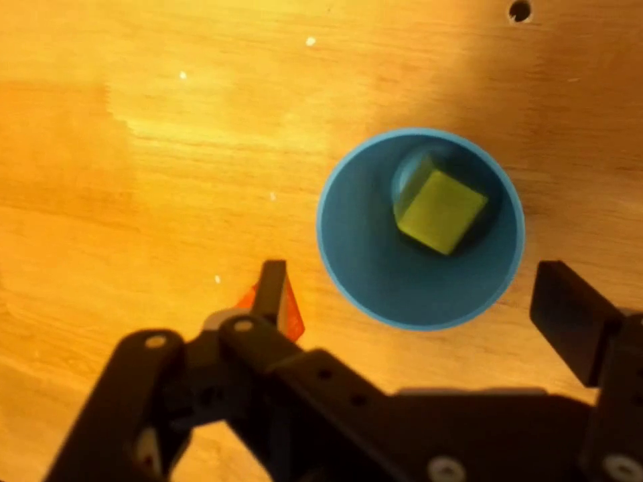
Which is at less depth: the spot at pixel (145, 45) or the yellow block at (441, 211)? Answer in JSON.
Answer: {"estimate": "yellow block at (441, 211)"}
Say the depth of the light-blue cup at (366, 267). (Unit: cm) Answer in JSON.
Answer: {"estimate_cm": 21.7}
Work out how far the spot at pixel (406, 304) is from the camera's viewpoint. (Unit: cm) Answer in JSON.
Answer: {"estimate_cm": 20.1}
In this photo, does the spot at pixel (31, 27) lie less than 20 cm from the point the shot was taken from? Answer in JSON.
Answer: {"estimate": false}
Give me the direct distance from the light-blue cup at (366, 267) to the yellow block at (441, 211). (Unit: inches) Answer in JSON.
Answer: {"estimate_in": 2.0}
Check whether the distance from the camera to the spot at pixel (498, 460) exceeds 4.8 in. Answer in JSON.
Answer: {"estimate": false}
